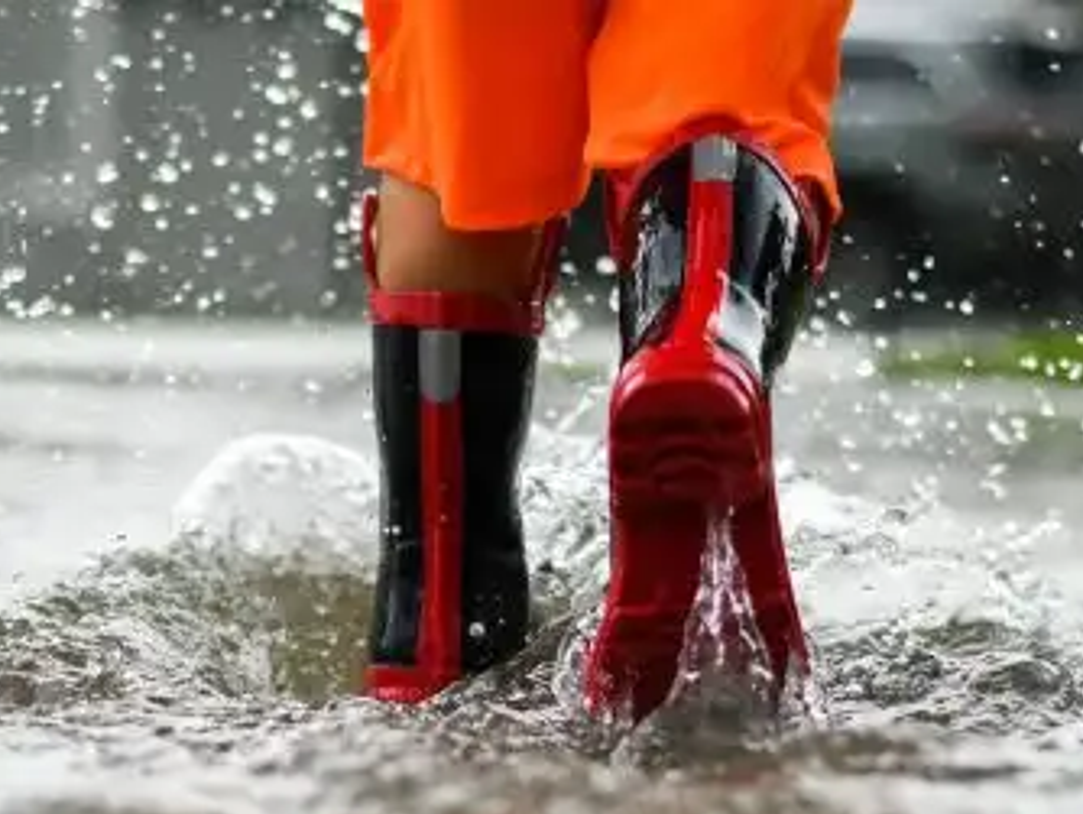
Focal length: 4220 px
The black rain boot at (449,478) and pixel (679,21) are 0.3 m apart.
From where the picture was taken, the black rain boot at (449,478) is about 1.9 m away.
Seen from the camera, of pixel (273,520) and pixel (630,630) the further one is pixel (273,520).
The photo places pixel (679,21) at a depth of 1.7 m.
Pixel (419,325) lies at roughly 1.9 m from the camera.
